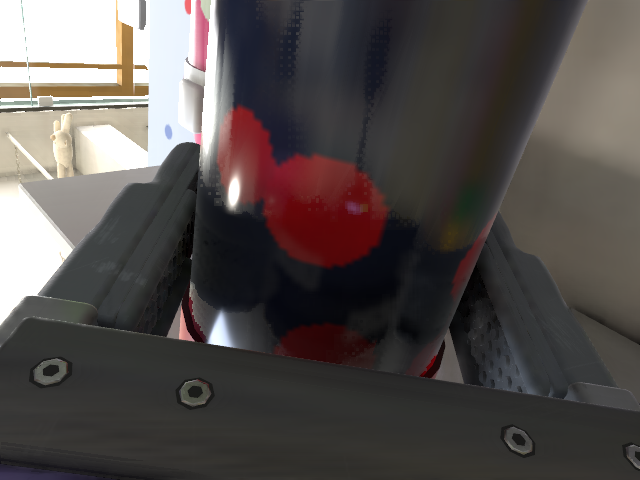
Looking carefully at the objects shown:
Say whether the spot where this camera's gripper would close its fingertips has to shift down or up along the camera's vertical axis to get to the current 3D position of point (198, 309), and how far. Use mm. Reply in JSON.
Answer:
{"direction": "down", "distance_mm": 28}

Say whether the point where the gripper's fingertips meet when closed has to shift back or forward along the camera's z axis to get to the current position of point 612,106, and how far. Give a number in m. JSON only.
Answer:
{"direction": "forward", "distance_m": 0.265}

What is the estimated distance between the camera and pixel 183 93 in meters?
0.28

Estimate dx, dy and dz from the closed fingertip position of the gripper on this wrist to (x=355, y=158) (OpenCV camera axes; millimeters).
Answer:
(2, -4, -71)

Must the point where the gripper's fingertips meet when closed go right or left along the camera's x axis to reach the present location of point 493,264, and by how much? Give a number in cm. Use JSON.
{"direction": "right", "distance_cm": 4.0}

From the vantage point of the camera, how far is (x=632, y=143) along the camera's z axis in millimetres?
414

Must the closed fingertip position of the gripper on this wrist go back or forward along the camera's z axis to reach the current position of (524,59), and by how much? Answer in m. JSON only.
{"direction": "back", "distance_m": 0.074}

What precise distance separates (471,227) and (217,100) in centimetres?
5.8

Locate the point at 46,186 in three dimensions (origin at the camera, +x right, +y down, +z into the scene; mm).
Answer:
(-280, -55, 483)

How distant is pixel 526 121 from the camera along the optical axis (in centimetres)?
9.0

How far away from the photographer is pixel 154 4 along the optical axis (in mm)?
646

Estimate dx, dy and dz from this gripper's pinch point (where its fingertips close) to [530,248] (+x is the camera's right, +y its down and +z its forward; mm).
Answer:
(219, 19, 346)

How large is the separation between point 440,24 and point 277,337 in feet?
0.23

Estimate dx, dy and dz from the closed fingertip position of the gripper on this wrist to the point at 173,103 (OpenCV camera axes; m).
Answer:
(-0.212, -0.184, 0.516)

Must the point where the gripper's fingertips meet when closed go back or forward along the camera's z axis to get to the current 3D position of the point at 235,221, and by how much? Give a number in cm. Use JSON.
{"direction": "back", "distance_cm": 5.5}

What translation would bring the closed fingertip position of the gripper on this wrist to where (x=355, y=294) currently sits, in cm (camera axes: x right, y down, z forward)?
(0.4, 2.1, -5.7)

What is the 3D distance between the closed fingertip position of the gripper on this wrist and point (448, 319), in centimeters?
5.4

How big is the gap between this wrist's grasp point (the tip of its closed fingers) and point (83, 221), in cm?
36.3

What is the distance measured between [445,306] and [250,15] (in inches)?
2.92

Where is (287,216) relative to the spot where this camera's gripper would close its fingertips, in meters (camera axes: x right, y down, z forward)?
(-0.010, 0.006, -0.062)
